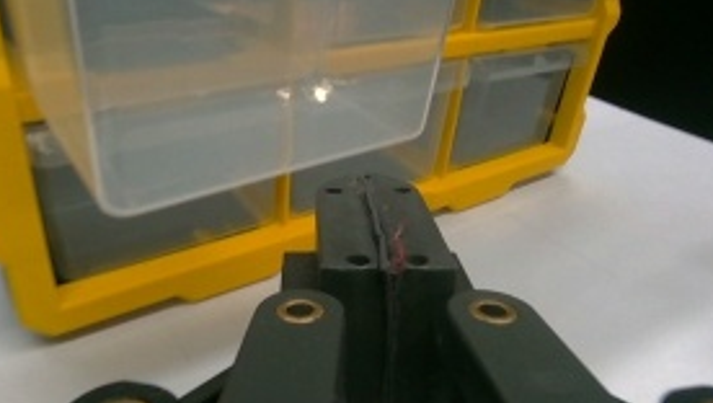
Input: distance camera the drawer at x=254, y=55
Output: Approximately 155 millimetres
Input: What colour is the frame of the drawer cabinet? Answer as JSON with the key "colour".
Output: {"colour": "yellow"}
Input: Pick the farther one: the surface at x=11, y=52 or the surface at x=370, y=370.
Output: The surface at x=11, y=52
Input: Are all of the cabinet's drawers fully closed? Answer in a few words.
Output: No, one is pulled out.
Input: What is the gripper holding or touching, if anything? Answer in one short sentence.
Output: The gripper's jaws are closed and hold no object, though a bit of reddish fluff or thread is stuck on them.
Input: In terms of distance to the camera, which is greater: the surface at x=618, y=280 or the surface at x=45, y=350?
Output: The surface at x=618, y=280
